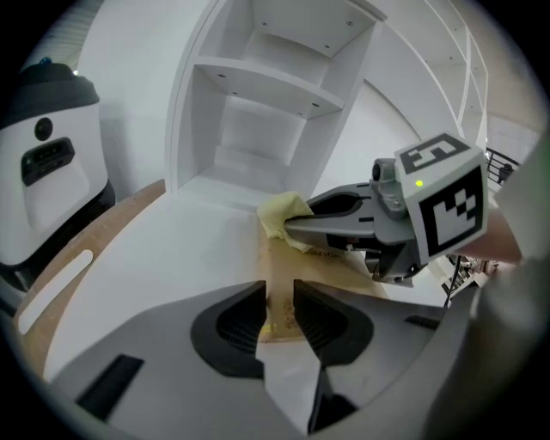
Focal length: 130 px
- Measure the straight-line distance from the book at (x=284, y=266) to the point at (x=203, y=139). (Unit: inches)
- 13in
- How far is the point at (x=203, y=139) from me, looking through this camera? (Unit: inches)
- 10in
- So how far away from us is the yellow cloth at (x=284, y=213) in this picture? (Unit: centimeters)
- 15cm
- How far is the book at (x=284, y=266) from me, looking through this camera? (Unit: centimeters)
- 14cm
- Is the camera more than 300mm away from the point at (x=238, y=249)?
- nope
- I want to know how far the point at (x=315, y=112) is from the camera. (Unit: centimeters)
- 24cm
